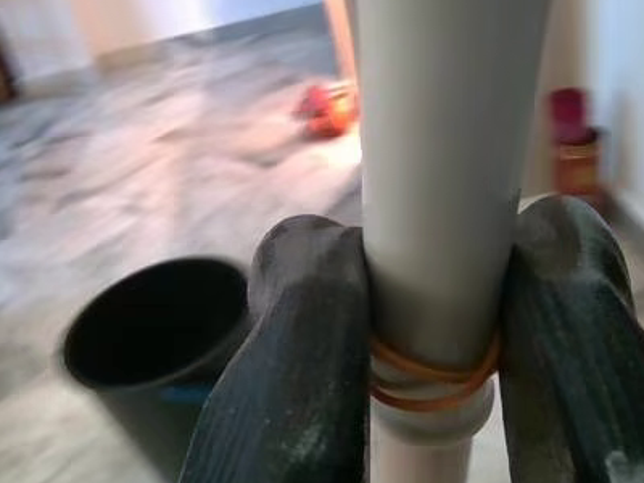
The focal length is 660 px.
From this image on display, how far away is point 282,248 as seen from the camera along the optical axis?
89 mm

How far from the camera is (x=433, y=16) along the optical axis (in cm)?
6.3

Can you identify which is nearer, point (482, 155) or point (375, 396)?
point (482, 155)

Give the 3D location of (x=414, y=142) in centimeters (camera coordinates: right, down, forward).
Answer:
(1.0, -1.1, 7.1)

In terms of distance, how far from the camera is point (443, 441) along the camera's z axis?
0.336 ft

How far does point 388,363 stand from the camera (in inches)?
3.62

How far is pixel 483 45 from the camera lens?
63 mm

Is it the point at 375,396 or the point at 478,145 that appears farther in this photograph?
the point at 375,396

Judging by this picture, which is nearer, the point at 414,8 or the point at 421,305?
the point at 414,8

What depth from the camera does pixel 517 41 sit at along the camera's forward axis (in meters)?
0.06

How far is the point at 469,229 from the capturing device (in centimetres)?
7.6

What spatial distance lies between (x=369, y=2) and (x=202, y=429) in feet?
0.15

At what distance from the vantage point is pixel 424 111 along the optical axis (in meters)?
0.07

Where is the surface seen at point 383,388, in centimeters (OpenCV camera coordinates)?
(0.9, 2.1, 9.6)

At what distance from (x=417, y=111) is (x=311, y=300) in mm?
24

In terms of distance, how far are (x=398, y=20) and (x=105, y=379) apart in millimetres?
1027

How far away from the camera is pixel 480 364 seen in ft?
0.30

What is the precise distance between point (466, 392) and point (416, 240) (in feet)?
0.09

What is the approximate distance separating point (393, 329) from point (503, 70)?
0.131ft

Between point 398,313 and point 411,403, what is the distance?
0.052 feet

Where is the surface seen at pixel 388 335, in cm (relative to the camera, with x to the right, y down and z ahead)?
(0.9, 1.3, 9.1)
